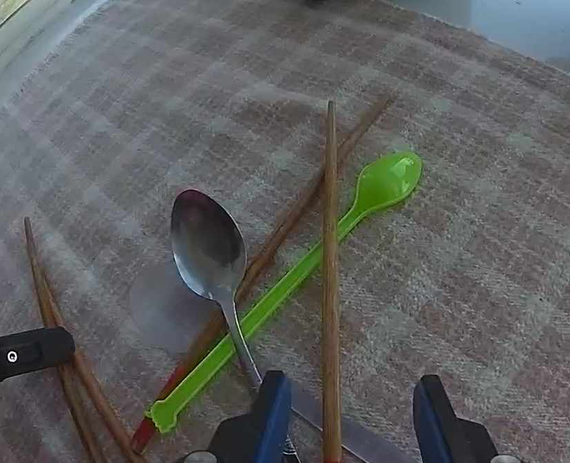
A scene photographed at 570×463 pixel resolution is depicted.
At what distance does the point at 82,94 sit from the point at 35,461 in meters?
0.273

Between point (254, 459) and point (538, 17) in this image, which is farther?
point (538, 17)

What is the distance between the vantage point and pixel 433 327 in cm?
16.3

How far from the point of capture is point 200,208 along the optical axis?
7.43 inches

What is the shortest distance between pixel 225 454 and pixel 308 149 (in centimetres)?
16.9

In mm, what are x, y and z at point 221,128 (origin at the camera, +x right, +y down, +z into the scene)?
(-38, -60, 242)

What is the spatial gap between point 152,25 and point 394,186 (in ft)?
0.910

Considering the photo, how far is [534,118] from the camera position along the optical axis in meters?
0.196

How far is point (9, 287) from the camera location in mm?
243

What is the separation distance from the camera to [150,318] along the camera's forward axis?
0.200m

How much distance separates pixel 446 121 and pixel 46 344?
0.759ft

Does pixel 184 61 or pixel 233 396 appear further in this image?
pixel 184 61

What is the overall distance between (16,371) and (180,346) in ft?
0.276

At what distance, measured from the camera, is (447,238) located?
0.178 meters

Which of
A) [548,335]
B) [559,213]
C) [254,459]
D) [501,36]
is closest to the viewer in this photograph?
[254,459]

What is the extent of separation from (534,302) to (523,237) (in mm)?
31

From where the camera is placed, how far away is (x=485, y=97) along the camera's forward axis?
21.0cm

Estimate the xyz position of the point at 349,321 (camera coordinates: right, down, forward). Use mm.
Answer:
(26, 37, 174)

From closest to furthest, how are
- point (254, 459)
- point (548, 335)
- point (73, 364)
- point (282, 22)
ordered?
point (254, 459) < point (548, 335) < point (73, 364) < point (282, 22)

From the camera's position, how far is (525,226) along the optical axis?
171 millimetres

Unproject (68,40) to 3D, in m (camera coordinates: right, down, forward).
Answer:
(-0.237, -0.207, 0.385)

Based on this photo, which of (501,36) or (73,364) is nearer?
(73,364)

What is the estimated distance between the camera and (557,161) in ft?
0.593
